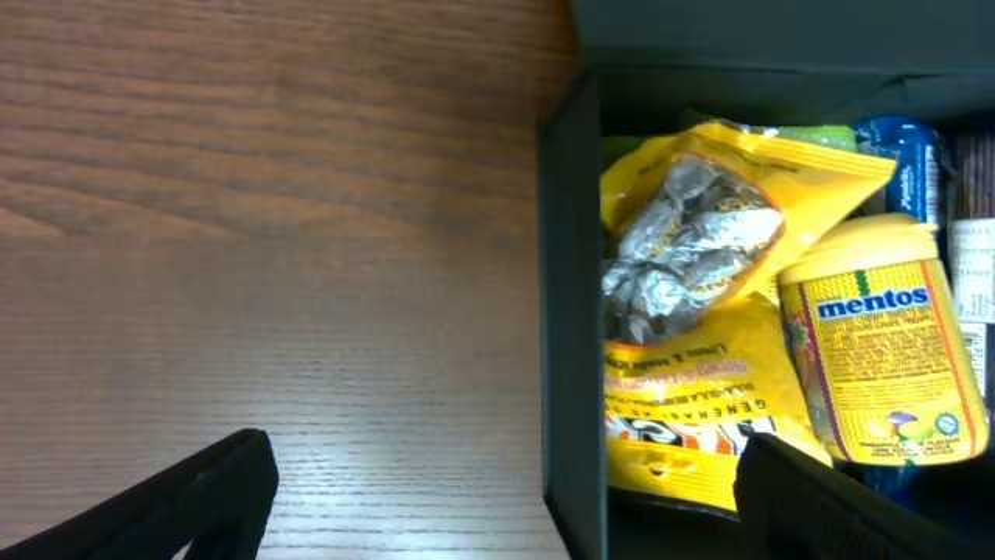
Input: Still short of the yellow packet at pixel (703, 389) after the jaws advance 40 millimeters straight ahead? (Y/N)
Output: Y
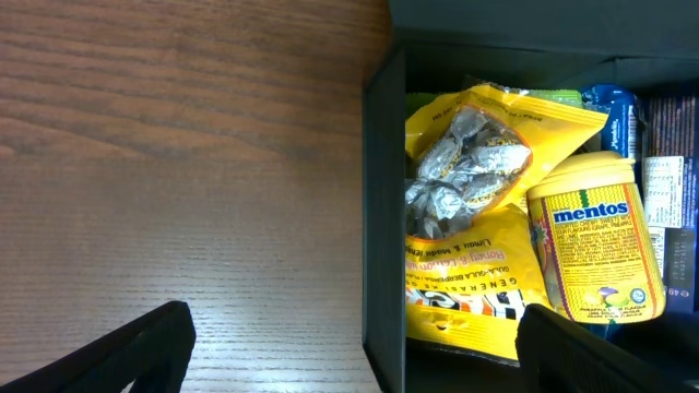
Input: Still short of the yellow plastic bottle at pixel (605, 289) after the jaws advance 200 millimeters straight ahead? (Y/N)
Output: N
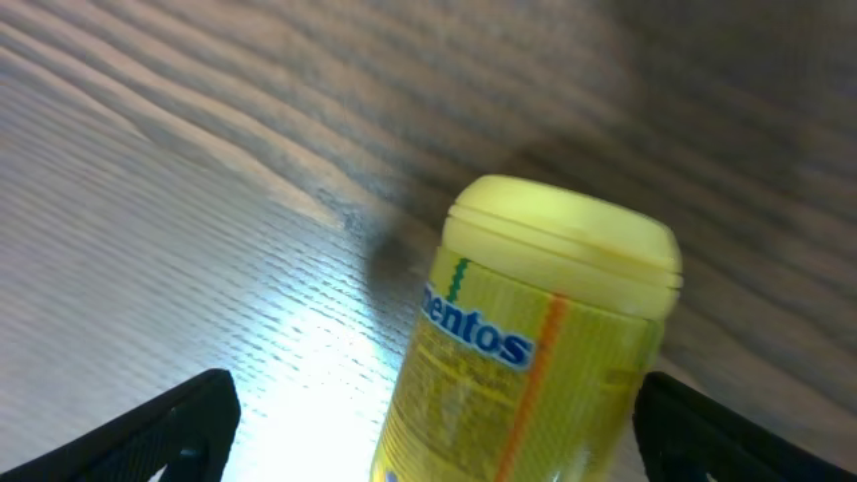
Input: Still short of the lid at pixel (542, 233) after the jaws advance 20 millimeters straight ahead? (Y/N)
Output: N
